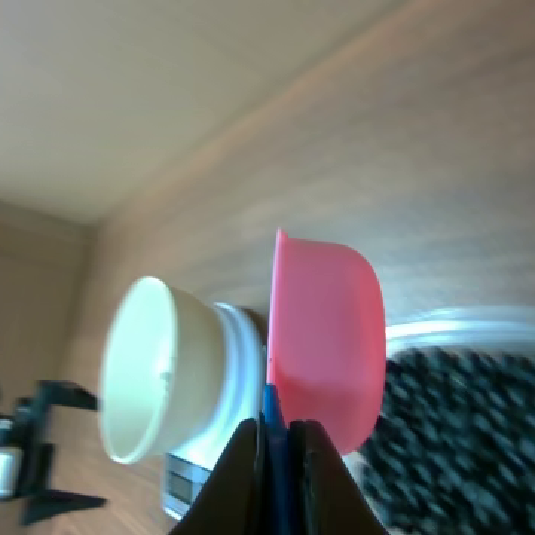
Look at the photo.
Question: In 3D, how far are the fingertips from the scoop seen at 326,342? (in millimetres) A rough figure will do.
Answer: 39

